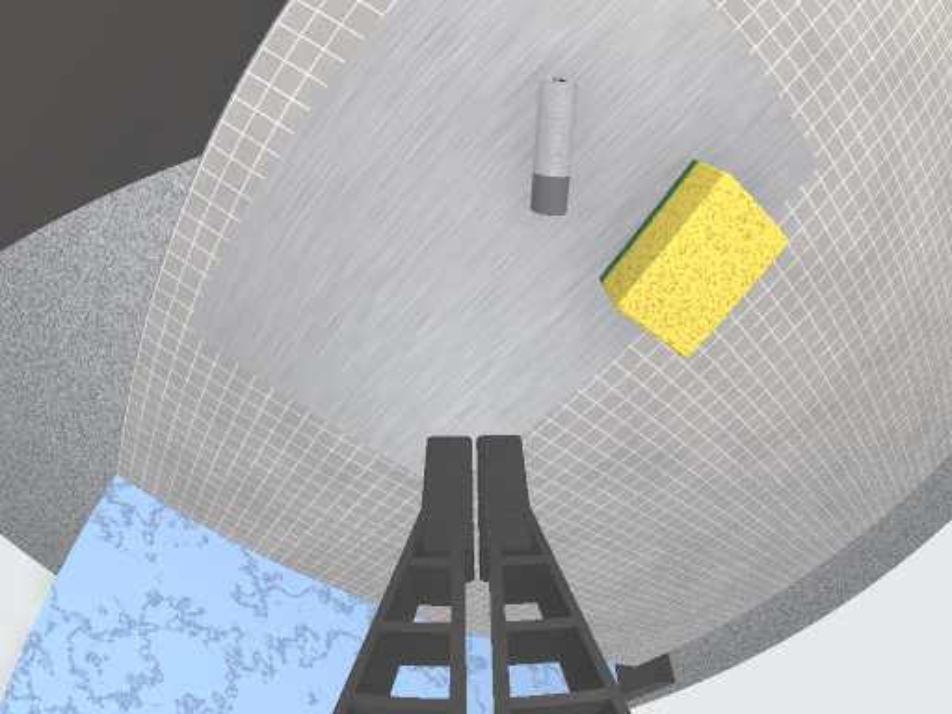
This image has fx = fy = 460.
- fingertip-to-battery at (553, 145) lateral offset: right: 1.5 in
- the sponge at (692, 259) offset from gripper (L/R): right: 4.2 in
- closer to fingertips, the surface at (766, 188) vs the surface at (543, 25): the surface at (543, 25)
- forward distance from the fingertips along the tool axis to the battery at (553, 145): 5.3 in
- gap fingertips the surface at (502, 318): 6.2 in
